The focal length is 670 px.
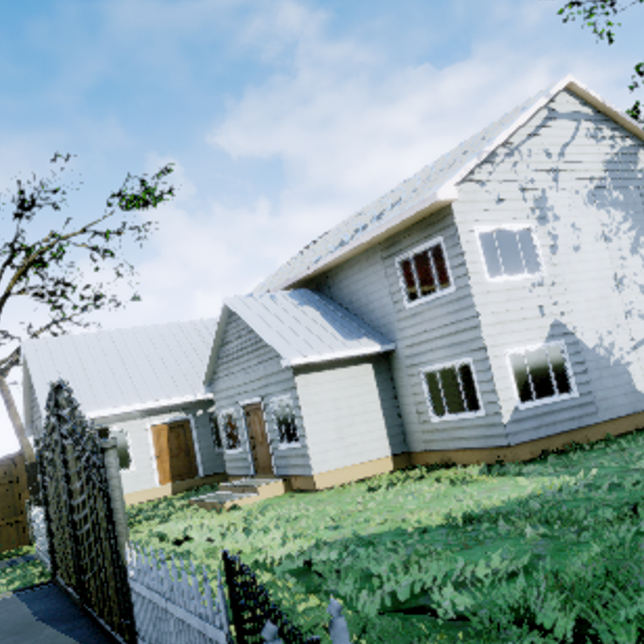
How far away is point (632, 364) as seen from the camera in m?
17.9

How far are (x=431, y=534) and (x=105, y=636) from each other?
468 centimetres

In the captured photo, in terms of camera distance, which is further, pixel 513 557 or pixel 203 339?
pixel 203 339

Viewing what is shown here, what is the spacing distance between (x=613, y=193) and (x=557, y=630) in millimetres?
15786

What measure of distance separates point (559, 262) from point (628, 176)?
425cm

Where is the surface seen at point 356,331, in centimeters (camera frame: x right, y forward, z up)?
(91, 1894, -26)

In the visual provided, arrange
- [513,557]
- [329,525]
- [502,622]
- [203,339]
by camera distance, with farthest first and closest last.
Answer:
[203,339], [329,525], [513,557], [502,622]

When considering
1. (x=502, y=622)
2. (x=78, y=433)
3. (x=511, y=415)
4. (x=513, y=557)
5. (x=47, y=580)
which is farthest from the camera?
(x=511, y=415)

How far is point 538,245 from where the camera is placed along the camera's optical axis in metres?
17.1

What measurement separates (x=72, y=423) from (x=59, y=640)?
111 inches

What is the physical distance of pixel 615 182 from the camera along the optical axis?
755 inches

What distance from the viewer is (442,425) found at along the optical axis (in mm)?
17222

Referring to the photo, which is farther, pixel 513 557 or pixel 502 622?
pixel 513 557

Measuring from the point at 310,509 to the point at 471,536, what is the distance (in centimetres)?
542

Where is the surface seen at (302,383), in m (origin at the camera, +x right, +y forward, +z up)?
(-0.57, 17.42, -1.60)

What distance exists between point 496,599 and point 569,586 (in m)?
0.67

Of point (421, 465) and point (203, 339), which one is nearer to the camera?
point (421, 465)

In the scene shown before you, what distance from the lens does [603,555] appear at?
7513 mm

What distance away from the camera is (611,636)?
17.8 ft

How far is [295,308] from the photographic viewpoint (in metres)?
20.0

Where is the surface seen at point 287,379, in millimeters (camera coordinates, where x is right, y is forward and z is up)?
(-965, 17686, -1520)

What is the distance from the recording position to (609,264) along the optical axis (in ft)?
60.1

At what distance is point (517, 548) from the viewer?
8.33 metres
